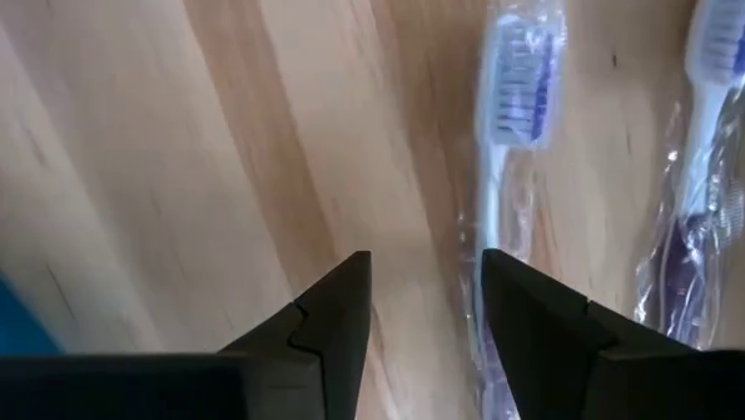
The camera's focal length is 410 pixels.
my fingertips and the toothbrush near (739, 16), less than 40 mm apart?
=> no
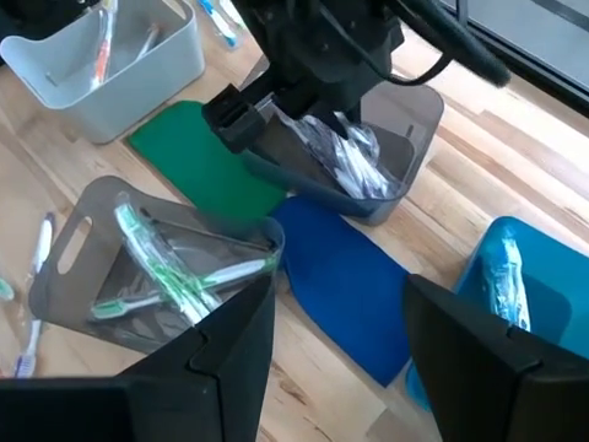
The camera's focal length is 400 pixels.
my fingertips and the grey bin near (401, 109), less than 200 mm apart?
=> no
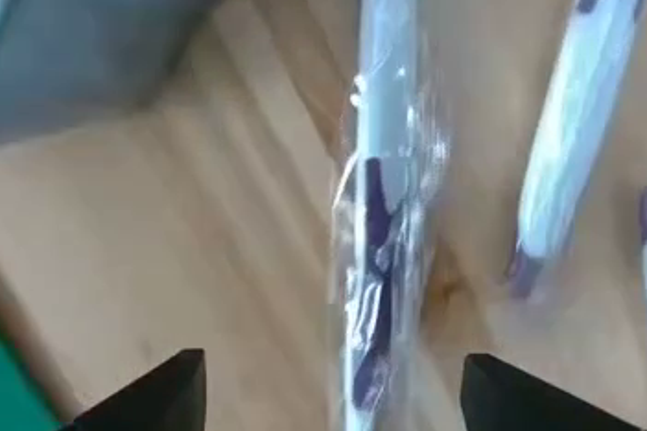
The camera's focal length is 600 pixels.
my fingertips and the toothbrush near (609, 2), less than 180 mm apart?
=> yes
